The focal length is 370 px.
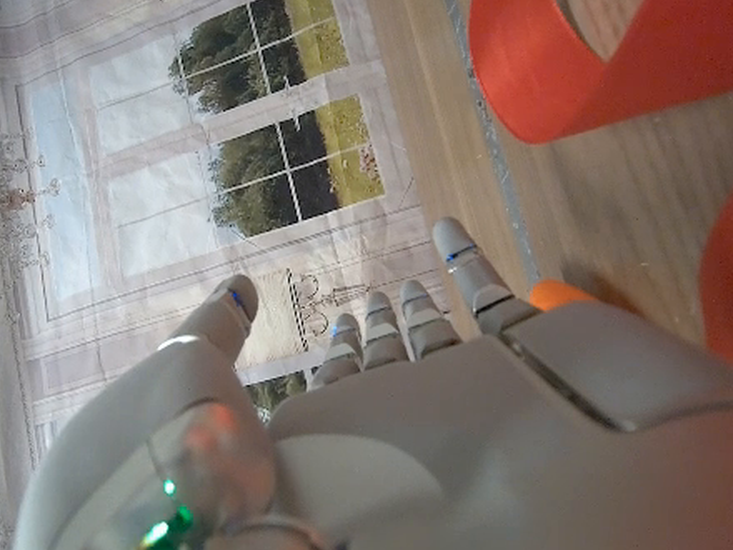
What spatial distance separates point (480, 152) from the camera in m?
0.30

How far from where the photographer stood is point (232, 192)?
532 mm

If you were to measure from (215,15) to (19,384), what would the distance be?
0.62 meters

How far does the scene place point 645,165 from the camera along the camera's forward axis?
0.16 metres

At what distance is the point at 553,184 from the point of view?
224mm

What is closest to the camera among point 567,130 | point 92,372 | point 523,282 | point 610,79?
point 610,79

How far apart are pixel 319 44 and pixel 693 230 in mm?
548

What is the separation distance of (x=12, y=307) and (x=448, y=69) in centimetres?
68.3

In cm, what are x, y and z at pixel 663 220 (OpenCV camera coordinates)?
(10.7, -1.8, 16.1)

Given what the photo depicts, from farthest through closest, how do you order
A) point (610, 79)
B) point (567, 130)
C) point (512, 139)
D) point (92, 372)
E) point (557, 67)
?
point (92, 372), point (512, 139), point (557, 67), point (567, 130), point (610, 79)

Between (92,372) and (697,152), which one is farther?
(92,372)

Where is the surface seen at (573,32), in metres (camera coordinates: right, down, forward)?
(0.084, -0.093, 0.174)

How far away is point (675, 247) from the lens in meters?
0.16

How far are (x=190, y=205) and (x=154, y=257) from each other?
92 mm

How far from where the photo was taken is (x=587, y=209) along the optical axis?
7.98 inches

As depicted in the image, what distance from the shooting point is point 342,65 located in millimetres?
560

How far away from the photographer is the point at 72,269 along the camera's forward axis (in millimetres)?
512

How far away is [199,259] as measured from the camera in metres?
0.52

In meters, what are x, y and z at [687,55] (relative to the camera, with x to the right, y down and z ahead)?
(0.077, -0.050, 0.109)

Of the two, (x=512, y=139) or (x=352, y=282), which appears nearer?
(x=512, y=139)

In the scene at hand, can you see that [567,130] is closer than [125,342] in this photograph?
Yes

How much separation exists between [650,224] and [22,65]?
873 mm

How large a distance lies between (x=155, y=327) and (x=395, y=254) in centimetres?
36.4
